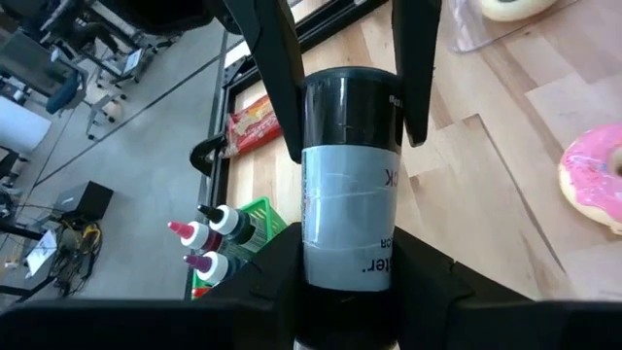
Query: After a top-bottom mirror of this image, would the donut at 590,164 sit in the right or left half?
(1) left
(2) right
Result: 2
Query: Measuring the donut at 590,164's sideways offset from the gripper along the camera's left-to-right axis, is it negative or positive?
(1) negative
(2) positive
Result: 2
